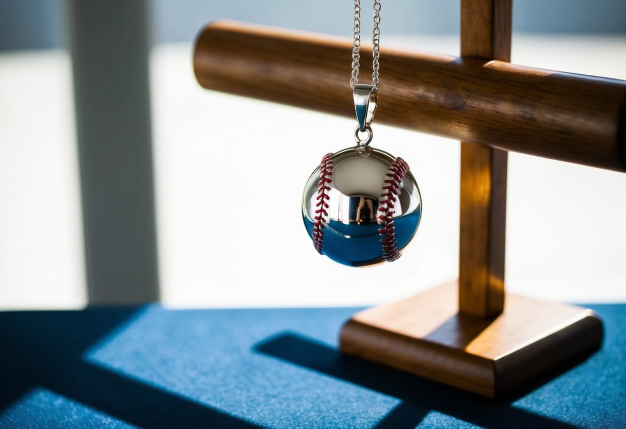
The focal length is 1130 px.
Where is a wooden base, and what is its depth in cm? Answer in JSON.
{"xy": [471, 338], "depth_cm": 21.9}
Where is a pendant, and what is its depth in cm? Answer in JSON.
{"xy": [361, 199], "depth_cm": 19.0}
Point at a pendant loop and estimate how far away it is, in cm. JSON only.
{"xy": [364, 103], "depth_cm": 19.5}
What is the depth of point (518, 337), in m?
0.22
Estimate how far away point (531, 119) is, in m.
0.19
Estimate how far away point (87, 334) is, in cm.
24.9
